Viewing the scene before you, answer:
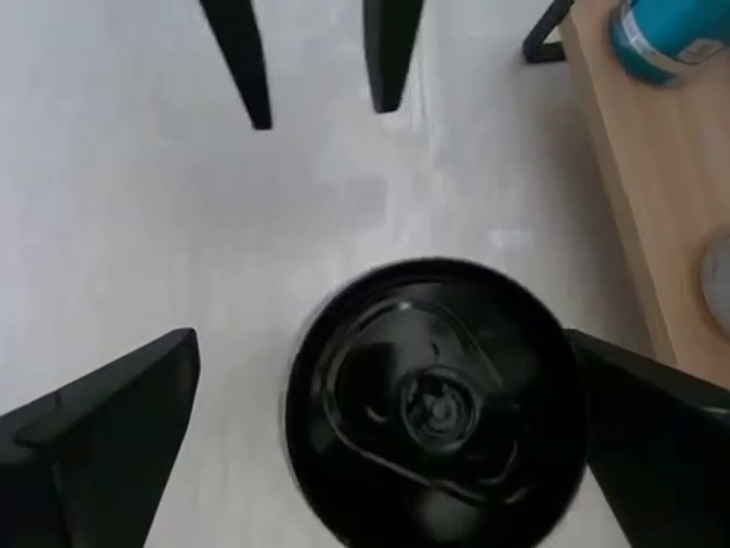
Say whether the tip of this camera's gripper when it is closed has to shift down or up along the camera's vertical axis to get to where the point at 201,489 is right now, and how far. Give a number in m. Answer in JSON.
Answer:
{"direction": "down", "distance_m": 0.079}

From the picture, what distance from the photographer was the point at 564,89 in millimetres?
286

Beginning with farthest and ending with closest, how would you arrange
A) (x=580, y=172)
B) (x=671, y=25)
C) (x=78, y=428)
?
(x=580, y=172), (x=671, y=25), (x=78, y=428)

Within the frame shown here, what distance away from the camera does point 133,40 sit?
0.254 meters

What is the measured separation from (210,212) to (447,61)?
0.511 feet

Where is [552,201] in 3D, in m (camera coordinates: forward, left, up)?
(0.273, -0.100, 0.039)

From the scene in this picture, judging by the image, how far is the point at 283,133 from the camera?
0.257 meters

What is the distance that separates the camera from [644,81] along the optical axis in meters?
0.239

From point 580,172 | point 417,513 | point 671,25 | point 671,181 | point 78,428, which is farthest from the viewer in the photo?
point 580,172

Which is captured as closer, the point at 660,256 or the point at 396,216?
the point at 660,256

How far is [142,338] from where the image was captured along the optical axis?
22.8 cm

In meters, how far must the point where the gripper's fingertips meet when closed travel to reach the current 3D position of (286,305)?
0.138

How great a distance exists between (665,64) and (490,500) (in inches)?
8.70

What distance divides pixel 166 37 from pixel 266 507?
24.4 centimetres

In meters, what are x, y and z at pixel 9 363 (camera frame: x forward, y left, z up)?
(0.217, 0.164, -0.041)

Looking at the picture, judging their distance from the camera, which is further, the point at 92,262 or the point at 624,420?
the point at 92,262

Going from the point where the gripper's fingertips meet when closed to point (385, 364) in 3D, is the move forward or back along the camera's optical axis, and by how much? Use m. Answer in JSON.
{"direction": "back", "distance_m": 0.020}

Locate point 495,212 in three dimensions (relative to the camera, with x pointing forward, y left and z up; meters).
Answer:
(0.267, -0.068, 0.033)

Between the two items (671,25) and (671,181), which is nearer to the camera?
(671,25)

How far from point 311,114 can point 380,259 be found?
0.281ft

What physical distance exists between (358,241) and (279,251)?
40 mm

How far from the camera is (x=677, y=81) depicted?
23.4 centimetres

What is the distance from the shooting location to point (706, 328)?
22.2 centimetres

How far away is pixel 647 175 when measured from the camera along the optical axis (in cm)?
23.2

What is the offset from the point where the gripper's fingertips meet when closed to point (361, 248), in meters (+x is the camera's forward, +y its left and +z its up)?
(0.143, 0.006, 0.031)

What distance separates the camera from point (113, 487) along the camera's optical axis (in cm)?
7.0

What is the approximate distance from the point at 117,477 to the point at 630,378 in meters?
0.085
